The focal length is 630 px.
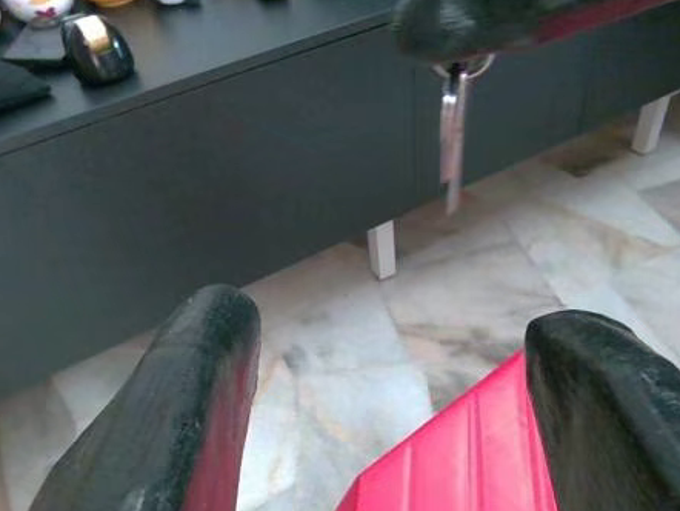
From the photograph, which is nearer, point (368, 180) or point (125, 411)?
point (125, 411)

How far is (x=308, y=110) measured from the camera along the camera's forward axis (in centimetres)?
85.0

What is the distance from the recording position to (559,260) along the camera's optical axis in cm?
122.9

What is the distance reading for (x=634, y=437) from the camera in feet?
0.217

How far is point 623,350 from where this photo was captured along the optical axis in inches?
3.14

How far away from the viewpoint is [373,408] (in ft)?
3.325

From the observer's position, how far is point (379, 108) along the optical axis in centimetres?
90.4

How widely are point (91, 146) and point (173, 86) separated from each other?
116 millimetres

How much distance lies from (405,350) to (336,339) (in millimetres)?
128

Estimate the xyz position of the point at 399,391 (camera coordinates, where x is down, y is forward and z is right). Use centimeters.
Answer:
(22.6, 103.2, 9.8)

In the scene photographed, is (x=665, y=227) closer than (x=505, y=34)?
No

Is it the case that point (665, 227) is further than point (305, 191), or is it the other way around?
point (665, 227)

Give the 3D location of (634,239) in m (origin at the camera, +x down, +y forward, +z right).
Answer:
(-0.032, 1.262, 0.594)

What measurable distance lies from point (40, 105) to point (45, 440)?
0.588 meters

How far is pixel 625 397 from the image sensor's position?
0.071 meters

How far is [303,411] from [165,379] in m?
0.985

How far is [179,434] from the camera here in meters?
0.063
